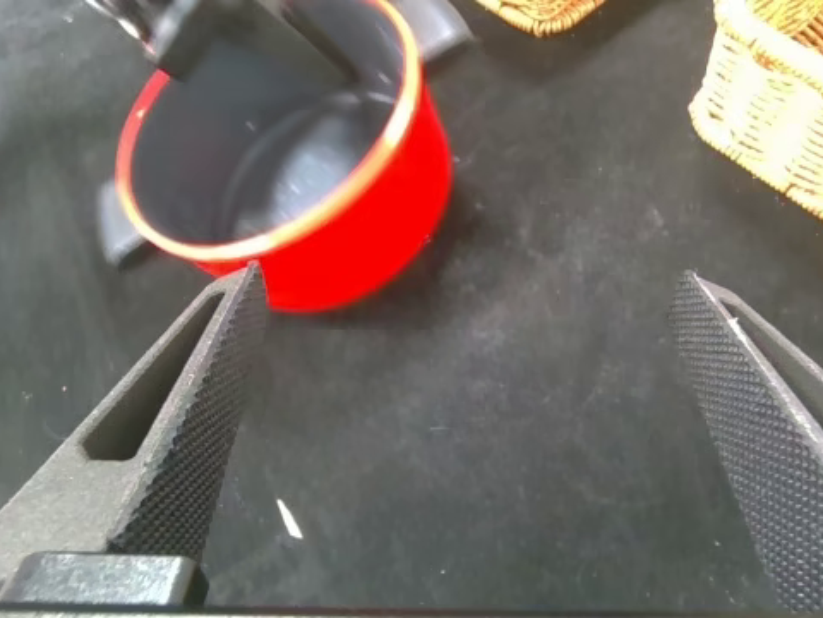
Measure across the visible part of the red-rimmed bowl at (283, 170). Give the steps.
Real size ≈ 14.1 cm
Edge pixels: (229, 45), (359, 297)
Size in pixels = √((359 - 229)² + (297 - 45)²) = 284 px
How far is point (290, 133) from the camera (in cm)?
31.5
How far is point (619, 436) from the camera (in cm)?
23.2
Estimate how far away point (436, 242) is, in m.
0.293
